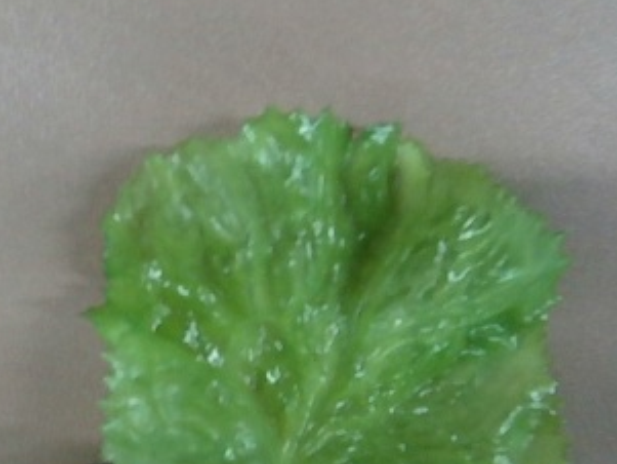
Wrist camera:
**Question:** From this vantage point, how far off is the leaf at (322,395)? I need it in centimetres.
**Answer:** 18.3 cm.

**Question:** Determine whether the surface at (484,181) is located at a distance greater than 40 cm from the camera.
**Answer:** No.

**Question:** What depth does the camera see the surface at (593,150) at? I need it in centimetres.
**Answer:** 19.7 cm.

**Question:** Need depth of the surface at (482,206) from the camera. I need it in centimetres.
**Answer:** 18.2 cm.

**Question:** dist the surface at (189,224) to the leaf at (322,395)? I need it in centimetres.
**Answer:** 5.0 cm.

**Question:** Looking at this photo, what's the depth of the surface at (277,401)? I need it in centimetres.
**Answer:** 18.1 cm.

